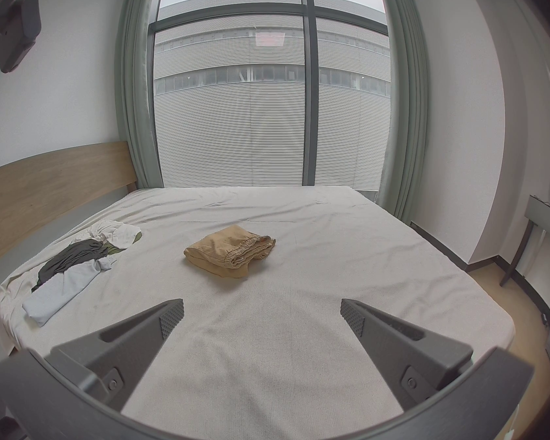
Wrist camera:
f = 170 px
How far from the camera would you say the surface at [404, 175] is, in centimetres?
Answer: 131.1 cm.
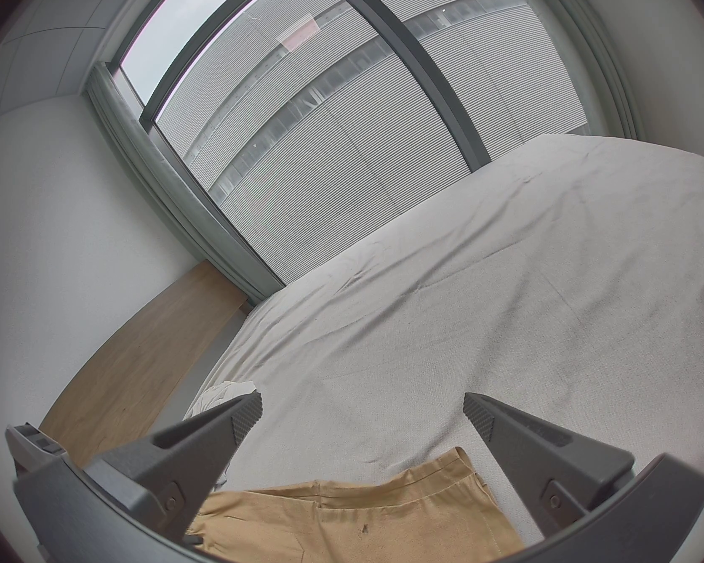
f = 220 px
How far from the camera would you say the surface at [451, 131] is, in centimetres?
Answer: 87.6 cm.
